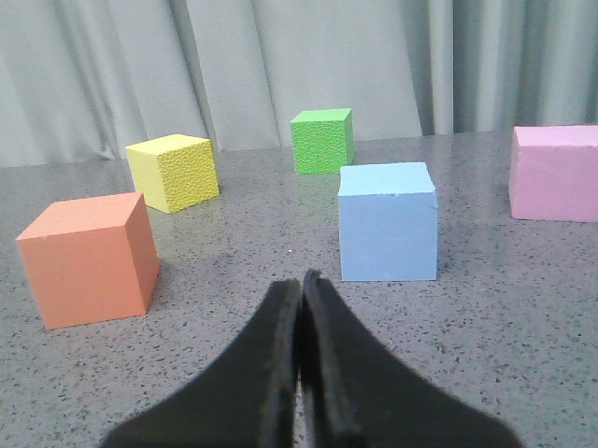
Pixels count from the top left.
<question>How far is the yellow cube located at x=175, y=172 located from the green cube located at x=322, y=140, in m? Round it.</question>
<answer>0.16 meters.</answer>
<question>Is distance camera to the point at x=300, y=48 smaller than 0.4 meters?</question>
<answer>Nope.</answer>
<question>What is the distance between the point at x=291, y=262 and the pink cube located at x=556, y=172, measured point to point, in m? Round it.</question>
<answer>0.21 meters.</answer>
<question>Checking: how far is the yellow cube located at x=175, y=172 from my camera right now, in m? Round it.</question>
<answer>0.44 meters.</answer>
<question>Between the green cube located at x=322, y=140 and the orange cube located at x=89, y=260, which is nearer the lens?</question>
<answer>The orange cube.</answer>
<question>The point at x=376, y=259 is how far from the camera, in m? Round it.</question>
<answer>0.29 meters.</answer>
